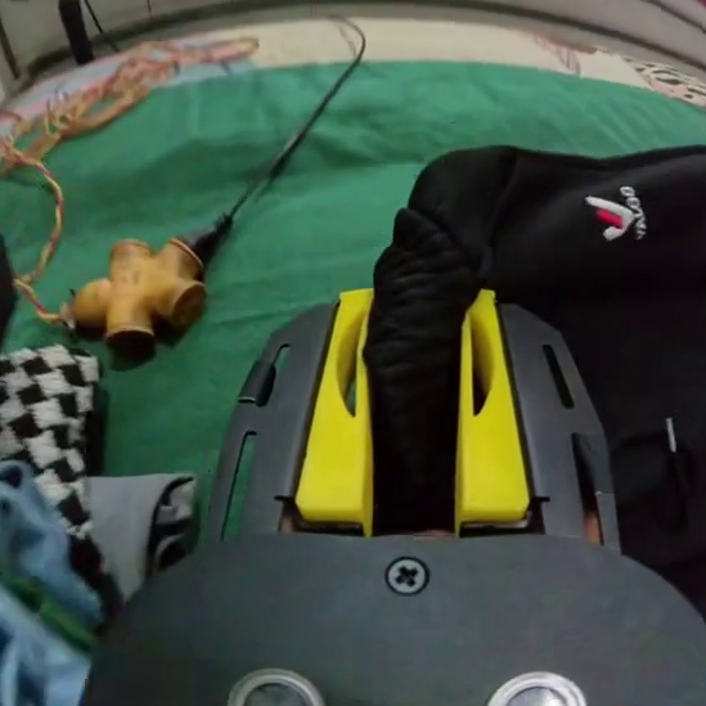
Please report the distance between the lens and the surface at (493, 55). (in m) Approximately 0.417 m
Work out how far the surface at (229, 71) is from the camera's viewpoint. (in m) Approximately 0.375 m
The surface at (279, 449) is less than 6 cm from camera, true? No
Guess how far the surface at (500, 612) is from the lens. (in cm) Approximately 4.4 cm
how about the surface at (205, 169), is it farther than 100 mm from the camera Yes
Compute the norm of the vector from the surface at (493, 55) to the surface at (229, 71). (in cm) Approximately 40.6 cm
